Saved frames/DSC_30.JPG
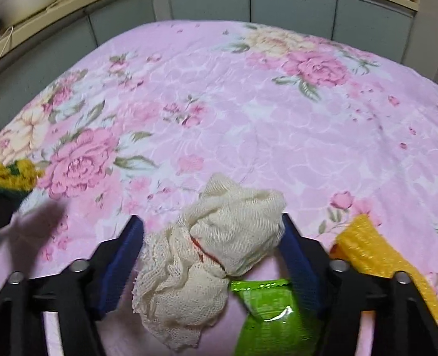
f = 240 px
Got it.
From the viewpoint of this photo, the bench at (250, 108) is 7.9 inches away.
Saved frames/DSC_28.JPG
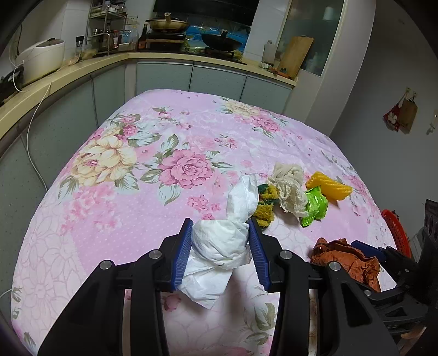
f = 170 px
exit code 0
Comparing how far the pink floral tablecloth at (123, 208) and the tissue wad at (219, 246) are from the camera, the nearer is the tissue wad.
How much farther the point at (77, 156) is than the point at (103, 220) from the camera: 1.7 inches.
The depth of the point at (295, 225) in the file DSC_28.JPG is 7.8 inches.
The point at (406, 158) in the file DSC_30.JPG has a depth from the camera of 6.2 inches.
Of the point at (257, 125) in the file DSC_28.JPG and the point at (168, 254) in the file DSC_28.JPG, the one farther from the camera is the point at (257, 125) in the file DSC_28.JPG.
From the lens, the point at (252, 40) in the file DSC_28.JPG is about 45.2 inches away.
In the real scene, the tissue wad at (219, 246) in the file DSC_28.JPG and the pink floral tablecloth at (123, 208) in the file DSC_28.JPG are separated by 4.8 inches, point to point.
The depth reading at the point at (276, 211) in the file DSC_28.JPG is 8.3 inches.
